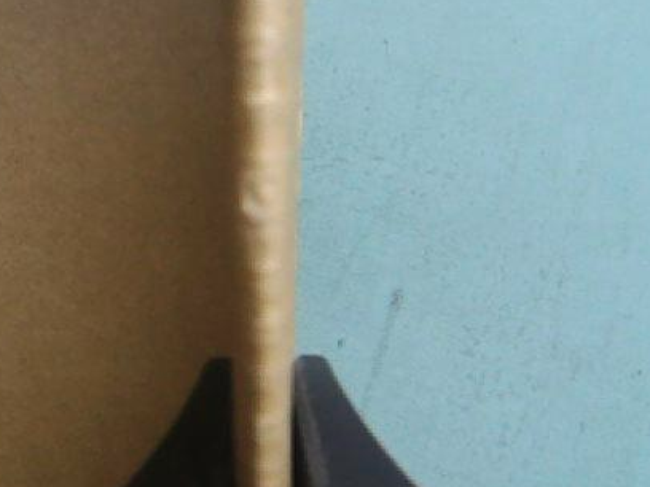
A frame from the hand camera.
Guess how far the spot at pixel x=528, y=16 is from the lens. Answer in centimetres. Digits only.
46.6

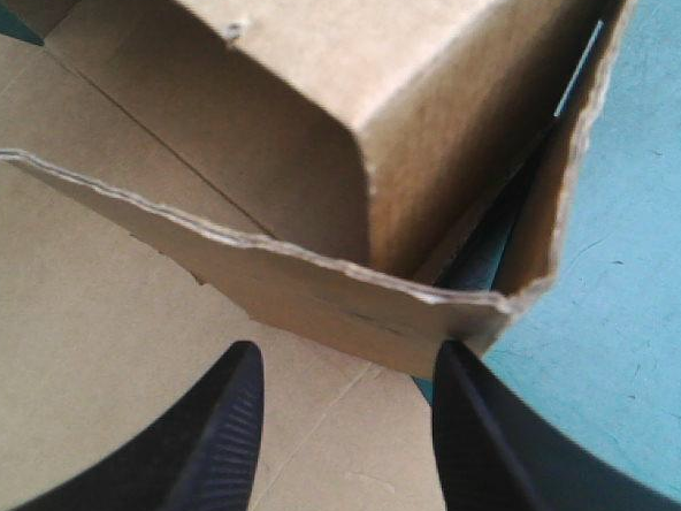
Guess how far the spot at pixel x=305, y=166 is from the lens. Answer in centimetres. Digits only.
29.1

